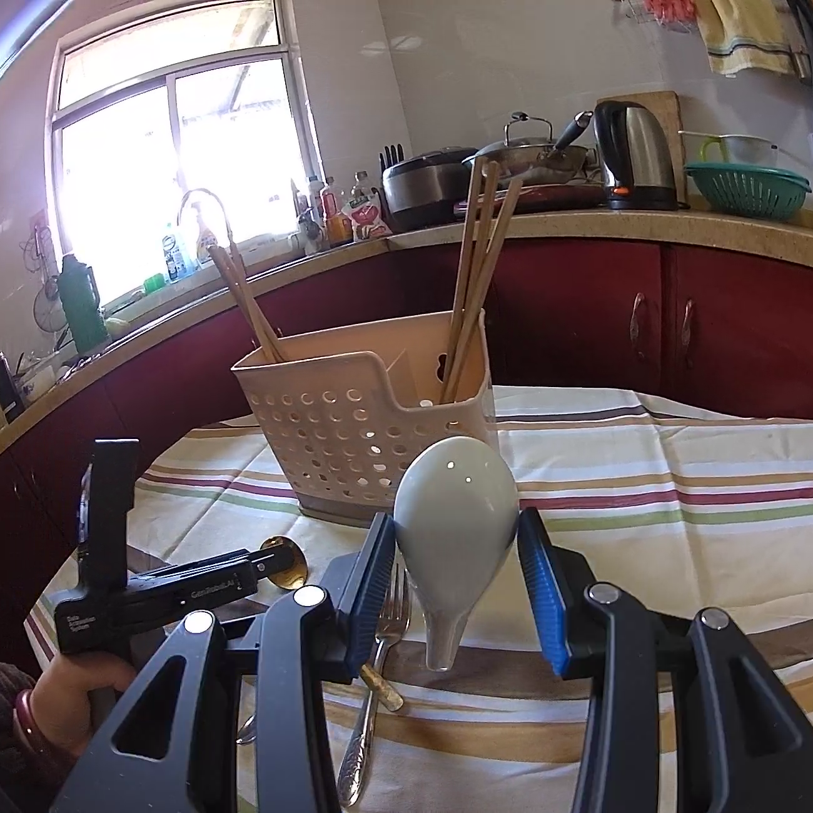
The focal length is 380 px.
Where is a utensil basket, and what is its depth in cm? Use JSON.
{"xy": [345, 416], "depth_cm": 24.4}
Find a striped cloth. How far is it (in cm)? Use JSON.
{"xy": [752, 520], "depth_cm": 22.0}
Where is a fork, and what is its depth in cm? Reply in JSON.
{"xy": [394, 619], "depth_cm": 22.3}
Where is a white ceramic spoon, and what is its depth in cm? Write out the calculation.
Location: (456, 498)
Opposite edges: (404, 559), (510, 546)
Size in the image = √((510 − 404)² + (559 − 546)²) = 107 px
Physical size ≈ 3.4 cm
Depth = focal length × physical size ÷ size in the image = 380 × 3.4 ÷ 107 = 12.1 cm
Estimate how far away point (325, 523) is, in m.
0.314
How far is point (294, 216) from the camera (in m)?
1.262
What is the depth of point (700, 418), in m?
0.370
